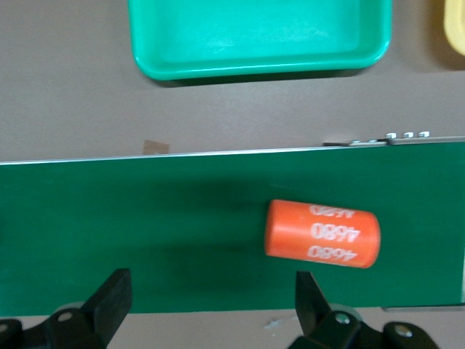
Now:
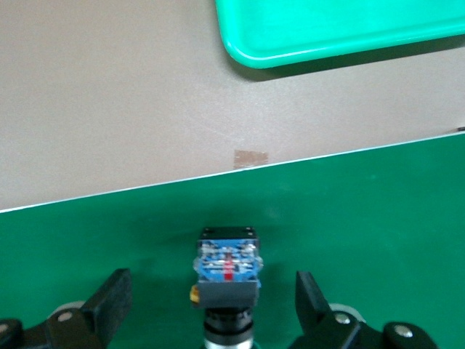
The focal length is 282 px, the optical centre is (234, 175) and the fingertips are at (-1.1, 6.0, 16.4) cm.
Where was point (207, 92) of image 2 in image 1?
[123, 92]
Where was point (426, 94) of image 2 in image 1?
[301, 113]
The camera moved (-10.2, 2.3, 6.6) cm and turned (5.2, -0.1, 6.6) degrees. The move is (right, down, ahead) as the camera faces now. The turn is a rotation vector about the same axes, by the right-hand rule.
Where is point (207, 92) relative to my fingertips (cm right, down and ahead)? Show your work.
In image 1: (123, 92)
Lens distortion: small
Without the rotation = (123, 92) rotated by (-5.2, 0.1, -6.6) degrees = (119, 132)
Parallax in x = 119 - 207 = -88 px
Pixels from centre = 119 - 234 = -115 px
Depth = (focal length * move right - pixels from centre * move ahead) / parallax = (282 * (-10.2) - (-115) * 6.6) / (-88) = (-2876.4 - (-759)) / (-88) = -2117.4 / (-88) = 24.1 cm
Right of the camera = (x - centre x) * depth / focal length = (207 - 234) * 24.1 / 282 = -2.3 cm
Down from the camera = (y - centre y) * depth / focal length = (92 - 175) * 24.1 / 282 = -7.1 cm
Offset = (right, down, depth) - fingertips = (-2.3, -7.1, 24.1) - (-1.1, 6.0, 16.4) = (-1.2, -13.1, 7.7) cm
Between the fingers? no
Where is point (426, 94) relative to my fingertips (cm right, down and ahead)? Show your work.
In image 1: (301, 113)
Lens distortion: small
Without the rotation = (301, 113) rotated by (-5.2, 0.1, -6.6) degrees = (294, 132)
Parallax in x = 294 - 426 = -132 px
Pixels from centre = 294 - 234 = 60 px
Depth = (focal length * move right - pixels from centre * move ahead) / parallax = (282 * (-10.2) - 60 * 6.6) / (-132) = (-2876.4 - 396) / (-132) = -3272.4 / (-132) = 24.8 cm
Right of the camera ~ 17.1 cm
Down from the camera ~ -7.2 cm
Offset = (right, down, depth) - fingertips = (17.1, -7.2, 24.8) - (-1.1, 6.0, 16.4) = (18.2, -13.2, 8.4) cm
Between the fingers? no
